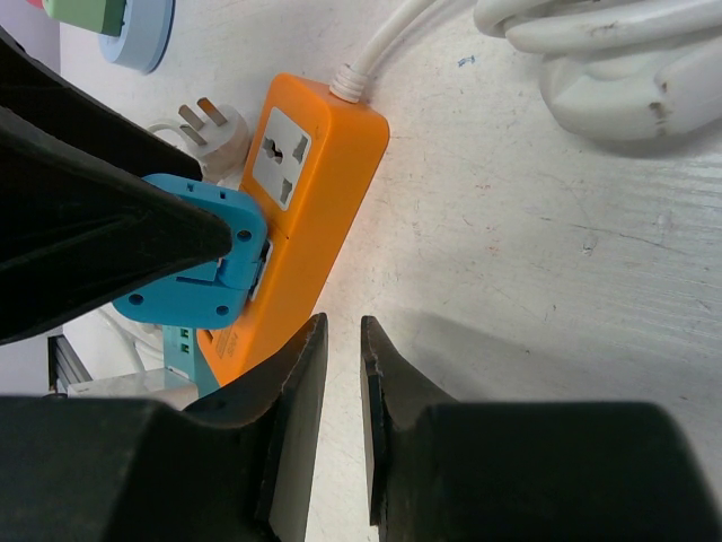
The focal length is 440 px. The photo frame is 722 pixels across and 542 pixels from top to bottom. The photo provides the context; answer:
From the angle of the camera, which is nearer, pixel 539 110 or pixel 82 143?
pixel 539 110

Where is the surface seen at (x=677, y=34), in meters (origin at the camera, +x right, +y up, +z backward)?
(0.062, 0.048, -0.086)

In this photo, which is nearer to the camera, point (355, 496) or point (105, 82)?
point (355, 496)

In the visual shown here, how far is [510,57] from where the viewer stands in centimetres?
14.3

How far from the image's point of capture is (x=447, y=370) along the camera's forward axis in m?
0.17

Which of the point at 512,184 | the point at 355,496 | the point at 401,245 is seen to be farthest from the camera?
the point at 355,496

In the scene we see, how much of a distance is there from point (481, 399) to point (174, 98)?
1.037 ft

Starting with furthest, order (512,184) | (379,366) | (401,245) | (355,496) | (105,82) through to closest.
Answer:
(105,82)
(355,496)
(401,245)
(512,184)
(379,366)

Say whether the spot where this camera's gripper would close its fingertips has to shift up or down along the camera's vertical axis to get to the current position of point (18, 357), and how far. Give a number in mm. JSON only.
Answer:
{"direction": "down", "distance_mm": 115}

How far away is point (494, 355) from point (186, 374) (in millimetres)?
195

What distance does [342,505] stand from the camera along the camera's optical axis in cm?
21.8

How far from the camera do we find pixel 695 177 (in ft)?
0.36

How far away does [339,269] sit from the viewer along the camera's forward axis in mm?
210

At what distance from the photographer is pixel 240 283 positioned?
0.20m

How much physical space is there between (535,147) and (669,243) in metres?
0.05

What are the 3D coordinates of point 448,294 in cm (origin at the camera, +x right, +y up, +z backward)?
(3.3, -0.6, -16.6)

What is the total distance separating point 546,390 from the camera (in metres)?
0.14

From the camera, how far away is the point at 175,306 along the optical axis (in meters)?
0.19

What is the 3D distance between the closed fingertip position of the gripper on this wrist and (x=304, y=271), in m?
0.06

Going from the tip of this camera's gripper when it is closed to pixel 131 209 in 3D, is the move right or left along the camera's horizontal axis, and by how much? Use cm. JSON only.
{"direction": "left", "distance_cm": 6.6}

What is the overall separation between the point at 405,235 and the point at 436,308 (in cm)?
3.2

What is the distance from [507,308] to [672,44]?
0.09m

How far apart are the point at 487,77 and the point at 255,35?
161 millimetres

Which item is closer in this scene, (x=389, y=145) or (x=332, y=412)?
(x=389, y=145)

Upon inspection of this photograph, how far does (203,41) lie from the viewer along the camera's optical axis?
11.76 inches

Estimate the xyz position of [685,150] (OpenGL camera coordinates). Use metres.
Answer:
(0.083, 0.032, -0.111)

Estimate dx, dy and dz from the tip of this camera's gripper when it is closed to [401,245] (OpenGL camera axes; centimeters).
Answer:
(2.3, 3.0, -3.2)
